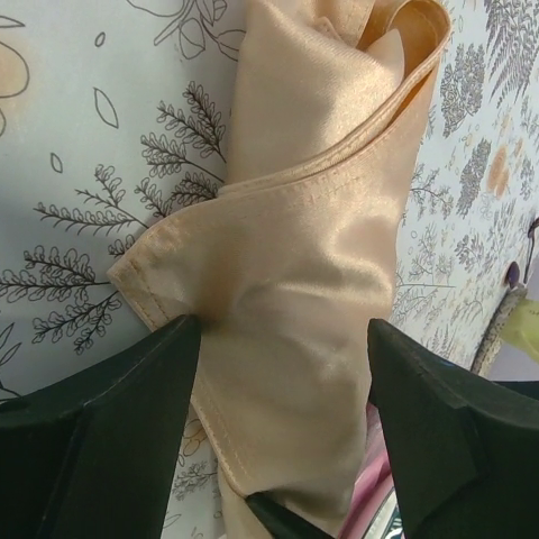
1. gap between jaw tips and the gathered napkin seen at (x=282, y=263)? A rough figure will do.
Approx. 3 centimeters.
